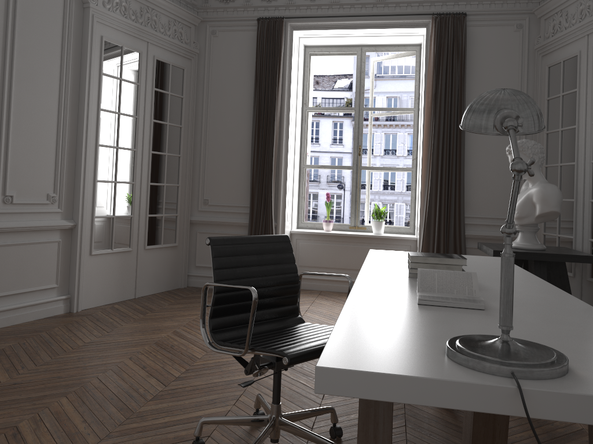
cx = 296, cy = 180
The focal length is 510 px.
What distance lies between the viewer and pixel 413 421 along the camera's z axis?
8.49 ft

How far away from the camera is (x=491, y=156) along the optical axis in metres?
5.42

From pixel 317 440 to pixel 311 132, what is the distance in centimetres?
749

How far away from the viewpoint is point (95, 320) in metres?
4.27

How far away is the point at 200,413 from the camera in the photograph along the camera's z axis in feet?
8.46

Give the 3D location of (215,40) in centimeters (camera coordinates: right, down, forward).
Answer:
(-95, -165, 604)

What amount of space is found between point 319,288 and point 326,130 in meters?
3.93

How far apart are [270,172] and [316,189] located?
358 cm

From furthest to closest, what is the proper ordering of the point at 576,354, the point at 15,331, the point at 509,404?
the point at 15,331 → the point at 576,354 → the point at 509,404

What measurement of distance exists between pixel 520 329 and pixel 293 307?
1188 mm

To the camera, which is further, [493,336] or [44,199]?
[44,199]

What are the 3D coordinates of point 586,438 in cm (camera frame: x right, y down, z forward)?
(140, 125, 247)

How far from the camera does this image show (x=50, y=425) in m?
2.38

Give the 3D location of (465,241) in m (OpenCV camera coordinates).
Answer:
(1.80, 0.65, 5.44)

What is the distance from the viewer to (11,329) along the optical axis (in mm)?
3903

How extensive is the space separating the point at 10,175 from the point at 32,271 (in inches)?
32.0

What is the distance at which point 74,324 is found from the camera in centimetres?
413

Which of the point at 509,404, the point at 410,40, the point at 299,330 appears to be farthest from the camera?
the point at 410,40

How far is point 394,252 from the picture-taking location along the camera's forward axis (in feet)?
11.6

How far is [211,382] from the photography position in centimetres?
300

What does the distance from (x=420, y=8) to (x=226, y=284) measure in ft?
14.9

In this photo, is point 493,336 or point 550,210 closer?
point 493,336

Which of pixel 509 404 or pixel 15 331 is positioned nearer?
pixel 509 404
